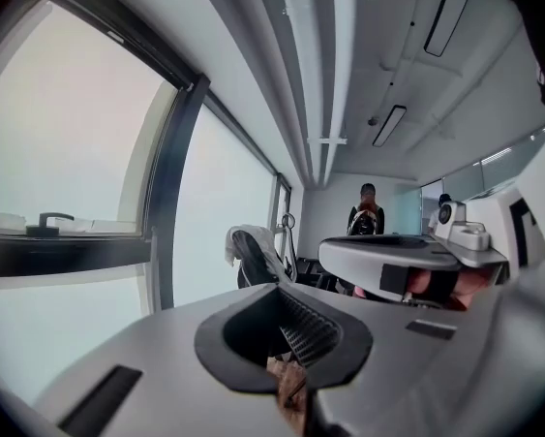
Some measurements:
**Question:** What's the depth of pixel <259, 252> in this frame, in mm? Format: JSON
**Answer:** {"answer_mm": 656}

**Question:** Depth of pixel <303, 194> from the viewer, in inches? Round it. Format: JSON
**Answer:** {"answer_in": 110}

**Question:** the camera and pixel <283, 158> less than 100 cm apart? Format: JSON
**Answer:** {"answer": false}

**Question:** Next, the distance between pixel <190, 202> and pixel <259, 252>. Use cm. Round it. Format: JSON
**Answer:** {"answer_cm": 49}

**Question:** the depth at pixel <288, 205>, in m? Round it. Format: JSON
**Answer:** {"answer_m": 2.84}

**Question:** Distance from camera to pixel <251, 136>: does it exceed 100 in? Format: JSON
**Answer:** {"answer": false}

